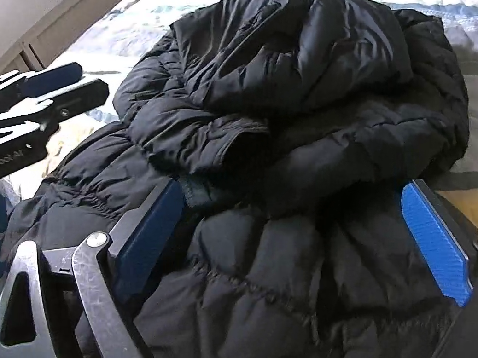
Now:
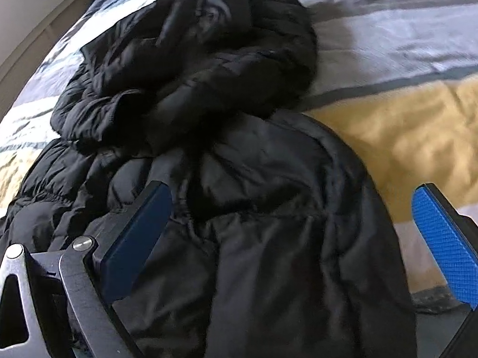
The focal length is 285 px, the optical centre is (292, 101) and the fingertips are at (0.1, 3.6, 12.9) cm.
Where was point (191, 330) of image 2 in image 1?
out of view
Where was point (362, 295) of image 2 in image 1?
out of view
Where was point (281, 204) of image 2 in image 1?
[418, 314]
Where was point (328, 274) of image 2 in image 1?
out of view
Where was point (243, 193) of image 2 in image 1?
[385, 301]
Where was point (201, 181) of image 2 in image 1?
[334, 273]
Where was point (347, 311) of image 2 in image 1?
out of view
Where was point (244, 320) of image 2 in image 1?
out of view
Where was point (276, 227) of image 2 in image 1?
[413, 345]
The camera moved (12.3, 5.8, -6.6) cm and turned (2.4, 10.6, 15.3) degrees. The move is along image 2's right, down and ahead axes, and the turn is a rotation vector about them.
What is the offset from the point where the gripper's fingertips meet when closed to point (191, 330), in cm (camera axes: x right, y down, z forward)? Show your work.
In image 1: out of view, so can't triangulate
Depth ≈ 15.1 cm
Right of the camera ≈ -7.6 cm
Down from the camera ≈ 17.2 cm
From the fingertips = (right, down, depth) - fingertips = (-7.6, 17.2, 15.1) - (0.1, 3.6, 12.9) = (-7.7, 13.6, 2.2) cm
Between the fingers? no
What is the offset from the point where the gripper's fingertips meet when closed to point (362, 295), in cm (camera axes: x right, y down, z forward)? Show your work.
In image 1: out of view, so can't triangulate
Depth ≈ 16.1 cm
Right of the camera ≈ 4.9 cm
Down from the camera ≈ 13.6 cm
From the fingertips = (right, down, depth) - fingertips = (4.9, 13.6, 16.1) - (0.1, 3.6, 12.9) = (4.8, 10.0, 3.2) cm
Between the fingers? no
